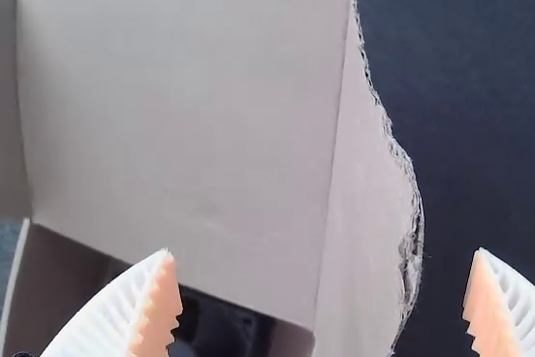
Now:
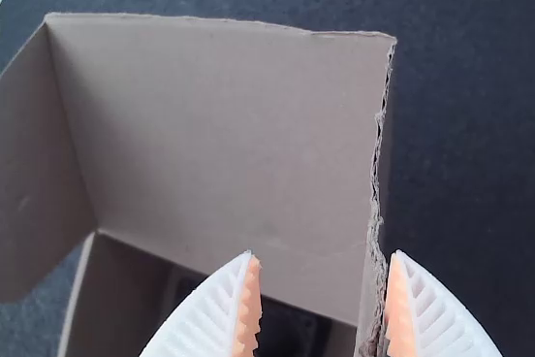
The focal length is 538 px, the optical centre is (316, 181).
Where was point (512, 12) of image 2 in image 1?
[469, 0]
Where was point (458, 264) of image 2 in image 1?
hidden
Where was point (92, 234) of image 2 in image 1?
[27, 221]
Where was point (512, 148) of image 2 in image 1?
[466, 140]
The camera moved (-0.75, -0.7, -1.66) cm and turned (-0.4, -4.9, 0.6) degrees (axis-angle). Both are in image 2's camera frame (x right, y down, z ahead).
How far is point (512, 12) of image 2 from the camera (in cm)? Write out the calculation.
In image 1: (469, 0)
Lens distortion: too large to triangulate
Estimated depth ≈ 33.6 cm
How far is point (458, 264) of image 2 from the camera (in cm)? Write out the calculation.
In image 1: hidden, so can't triangulate
Estimated depth ≈ 30.2 cm
